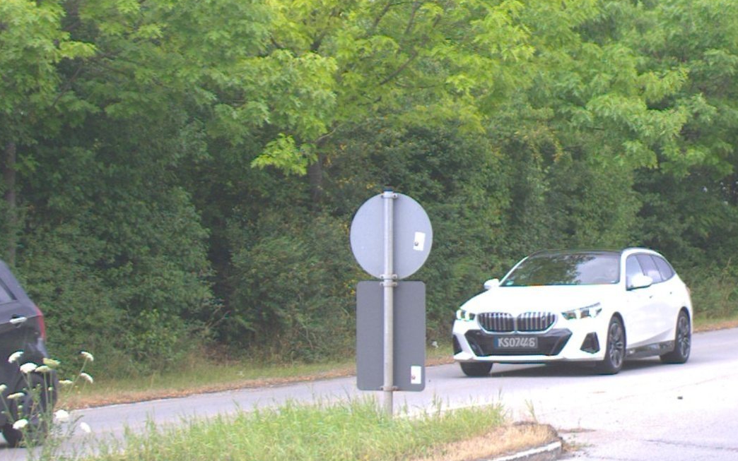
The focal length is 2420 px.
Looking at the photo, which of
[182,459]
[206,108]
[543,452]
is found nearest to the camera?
[182,459]

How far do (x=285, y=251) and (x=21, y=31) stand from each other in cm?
865

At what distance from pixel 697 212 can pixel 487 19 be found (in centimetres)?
1880

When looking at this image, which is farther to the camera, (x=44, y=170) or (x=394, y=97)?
(x=394, y=97)

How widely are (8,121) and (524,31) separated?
28.4ft

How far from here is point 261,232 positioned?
34021 millimetres

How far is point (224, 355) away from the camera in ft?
101

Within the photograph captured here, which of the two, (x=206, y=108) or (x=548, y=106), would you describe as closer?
(x=206, y=108)

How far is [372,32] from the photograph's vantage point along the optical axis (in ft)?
116

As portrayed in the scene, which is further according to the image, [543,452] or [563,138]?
[563,138]

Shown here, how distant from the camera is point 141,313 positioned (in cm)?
2877

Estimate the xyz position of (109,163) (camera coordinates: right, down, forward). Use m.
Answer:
(-2.96, -0.75, 27.61)

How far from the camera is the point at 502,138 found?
38.5m

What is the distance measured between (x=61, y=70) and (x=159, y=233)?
4156 millimetres

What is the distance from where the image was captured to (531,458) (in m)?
15.4

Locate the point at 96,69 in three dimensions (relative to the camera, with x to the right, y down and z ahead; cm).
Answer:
(-322, -190, 2876)

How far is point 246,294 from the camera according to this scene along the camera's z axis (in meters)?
34.4

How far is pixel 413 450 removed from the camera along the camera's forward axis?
14.9m

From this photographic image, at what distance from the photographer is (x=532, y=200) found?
133 ft

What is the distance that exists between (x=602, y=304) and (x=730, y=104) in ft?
74.4

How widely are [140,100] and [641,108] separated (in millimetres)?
15418

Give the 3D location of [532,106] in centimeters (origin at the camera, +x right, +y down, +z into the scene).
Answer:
(271, -204, 4004)

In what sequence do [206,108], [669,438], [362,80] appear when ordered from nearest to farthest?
[669,438]
[206,108]
[362,80]
